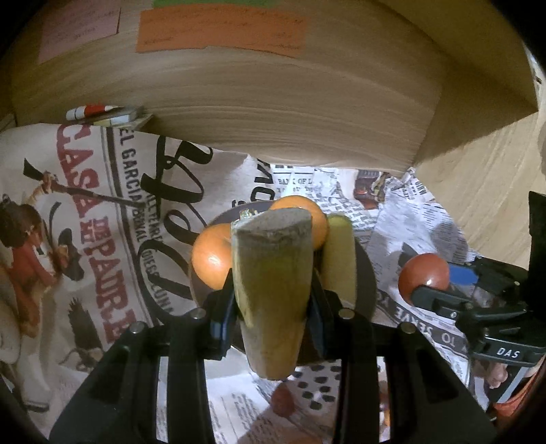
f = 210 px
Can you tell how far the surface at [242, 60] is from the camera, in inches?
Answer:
7.8
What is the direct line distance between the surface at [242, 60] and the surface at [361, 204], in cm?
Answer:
29.3
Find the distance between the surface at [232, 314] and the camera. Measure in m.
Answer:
0.082
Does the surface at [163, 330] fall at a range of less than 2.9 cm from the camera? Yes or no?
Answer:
no
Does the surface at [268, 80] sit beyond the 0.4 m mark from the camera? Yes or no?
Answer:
no
